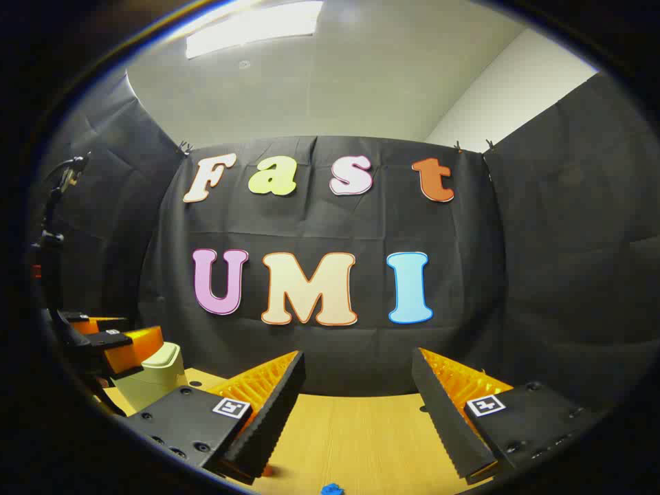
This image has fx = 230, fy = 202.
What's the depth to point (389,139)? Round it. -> Looks like 112 cm.
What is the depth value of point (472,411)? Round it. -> Its depth is about 5 cm.
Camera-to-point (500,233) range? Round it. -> That's 81 cm.
